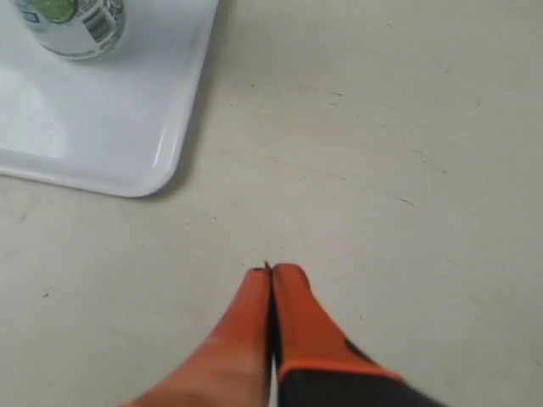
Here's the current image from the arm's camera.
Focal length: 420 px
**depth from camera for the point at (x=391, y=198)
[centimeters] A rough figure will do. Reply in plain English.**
The z-distance from the camera to the point at (x=391, y=198) is 33 centimeters.

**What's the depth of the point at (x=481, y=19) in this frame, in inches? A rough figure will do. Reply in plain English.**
Looking through the camera, the point at (x=481, y=19) is about 14 inches away.

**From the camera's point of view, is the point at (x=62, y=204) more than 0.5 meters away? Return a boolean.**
False

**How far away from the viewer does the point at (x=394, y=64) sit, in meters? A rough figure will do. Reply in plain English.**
In camera coordinates, the point at (x=394, y=64) has a depth of 0.35 meters.

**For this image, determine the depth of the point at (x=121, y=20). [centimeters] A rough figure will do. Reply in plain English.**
Looking through the camera, the point at (x=121, y=20) is about 32 centimeters away.

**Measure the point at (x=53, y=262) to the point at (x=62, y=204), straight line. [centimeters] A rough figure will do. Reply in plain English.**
The 3D distance between the point at (x=53, y=262) and the point at (x=62, y=204) comes to 4 centimeters.

